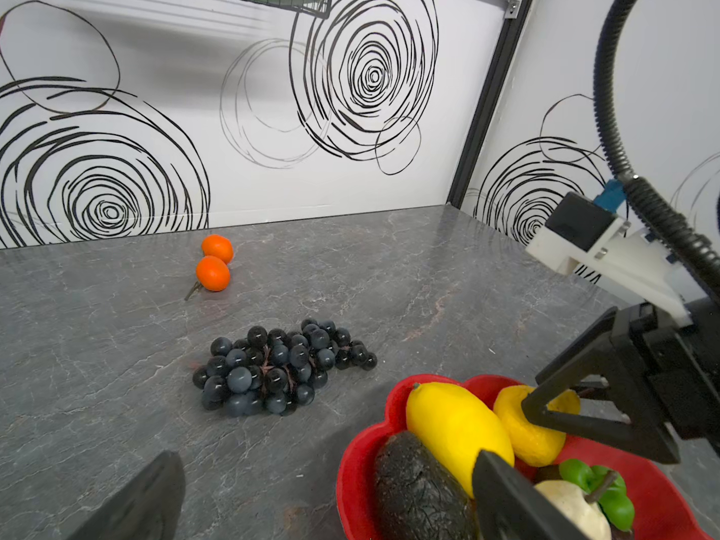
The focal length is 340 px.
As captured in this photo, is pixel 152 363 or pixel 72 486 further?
pixel 152 363

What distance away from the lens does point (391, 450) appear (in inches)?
8.83

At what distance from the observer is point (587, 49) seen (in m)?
0.67

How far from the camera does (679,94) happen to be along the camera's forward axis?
58.1 centimetres

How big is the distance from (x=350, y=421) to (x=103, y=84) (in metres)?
0.51

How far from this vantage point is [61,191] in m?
0.45

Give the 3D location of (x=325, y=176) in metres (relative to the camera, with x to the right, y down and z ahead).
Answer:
(-0.073, -0.176, 0.685)

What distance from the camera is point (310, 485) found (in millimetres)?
259

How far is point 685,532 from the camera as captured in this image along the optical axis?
9.66 inches

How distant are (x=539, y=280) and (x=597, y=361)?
1.444 feet

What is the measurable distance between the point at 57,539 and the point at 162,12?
0.54 meters

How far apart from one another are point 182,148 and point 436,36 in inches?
20.49

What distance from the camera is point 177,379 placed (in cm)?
30.7

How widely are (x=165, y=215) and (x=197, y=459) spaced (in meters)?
0.42

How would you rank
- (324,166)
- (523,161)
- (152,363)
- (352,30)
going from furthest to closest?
(523,161) > (324,166) > (352,30) > (152,363)

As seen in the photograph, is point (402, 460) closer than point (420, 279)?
Yes

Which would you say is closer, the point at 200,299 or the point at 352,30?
the point at 200,299

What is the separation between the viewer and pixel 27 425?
0.797ft

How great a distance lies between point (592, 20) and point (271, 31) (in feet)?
1.89

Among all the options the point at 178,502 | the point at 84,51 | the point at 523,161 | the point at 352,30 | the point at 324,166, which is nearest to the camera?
the point at 178,502

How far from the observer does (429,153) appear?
0.82m

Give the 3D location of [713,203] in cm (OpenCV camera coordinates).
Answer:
(53.0, -9.4, 56.7)

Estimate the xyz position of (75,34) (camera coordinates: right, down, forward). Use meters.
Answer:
(-0.359, -0.277, 0.396)
